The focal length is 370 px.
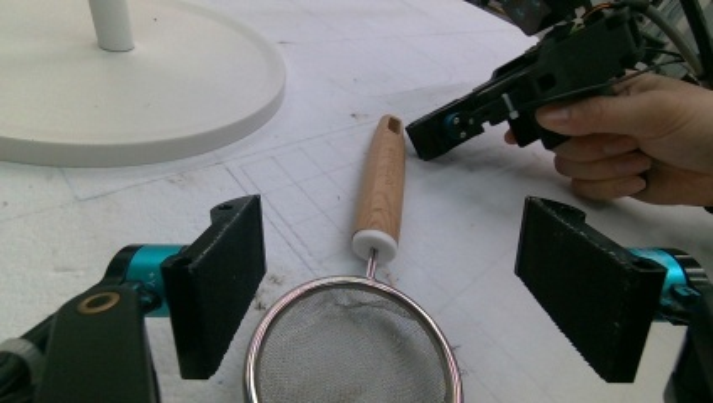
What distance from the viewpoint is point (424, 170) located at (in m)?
0.234

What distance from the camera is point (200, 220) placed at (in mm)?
160

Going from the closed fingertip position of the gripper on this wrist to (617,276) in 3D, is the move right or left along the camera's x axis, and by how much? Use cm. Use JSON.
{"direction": "right", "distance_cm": 3.6}

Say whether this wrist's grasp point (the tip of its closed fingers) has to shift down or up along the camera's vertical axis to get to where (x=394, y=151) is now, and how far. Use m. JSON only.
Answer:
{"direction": "up", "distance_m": 0.036}

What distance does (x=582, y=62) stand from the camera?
0.634ft

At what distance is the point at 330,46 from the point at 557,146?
0.221 meters

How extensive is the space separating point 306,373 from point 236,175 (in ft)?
0.345

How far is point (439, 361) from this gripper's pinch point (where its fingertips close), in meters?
0.056

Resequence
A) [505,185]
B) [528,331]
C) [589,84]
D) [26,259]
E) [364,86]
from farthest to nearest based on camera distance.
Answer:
[364,86] → [505,185] → [589,84] → [528,331] → [26,259]

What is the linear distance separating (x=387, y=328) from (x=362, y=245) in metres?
0.035

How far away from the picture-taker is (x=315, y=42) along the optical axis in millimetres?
342

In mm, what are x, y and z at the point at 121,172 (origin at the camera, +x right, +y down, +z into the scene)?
(-110, -14, 169)

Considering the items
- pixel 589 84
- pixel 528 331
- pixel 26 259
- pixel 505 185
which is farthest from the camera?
pixel 505 185

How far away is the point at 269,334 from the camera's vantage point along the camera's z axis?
126 mm

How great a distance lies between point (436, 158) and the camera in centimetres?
24.8

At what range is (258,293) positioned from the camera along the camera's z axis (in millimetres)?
142

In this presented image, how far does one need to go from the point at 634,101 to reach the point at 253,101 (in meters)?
0.215

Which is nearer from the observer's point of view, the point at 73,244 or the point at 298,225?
the point at 73,244

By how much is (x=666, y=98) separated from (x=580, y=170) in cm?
5.9

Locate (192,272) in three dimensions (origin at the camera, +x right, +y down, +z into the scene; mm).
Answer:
(-26, 11, 58)

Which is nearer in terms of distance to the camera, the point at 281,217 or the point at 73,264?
the point at 73,264

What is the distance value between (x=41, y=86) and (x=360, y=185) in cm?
16.8

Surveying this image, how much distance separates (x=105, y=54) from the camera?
218 mm

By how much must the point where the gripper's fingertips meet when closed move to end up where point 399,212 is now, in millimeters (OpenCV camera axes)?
(11, -2, 61)

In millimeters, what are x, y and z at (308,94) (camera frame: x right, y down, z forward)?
(-35, -78, 267)

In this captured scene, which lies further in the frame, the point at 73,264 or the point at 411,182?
the point at 411,182

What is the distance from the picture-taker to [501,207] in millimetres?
226
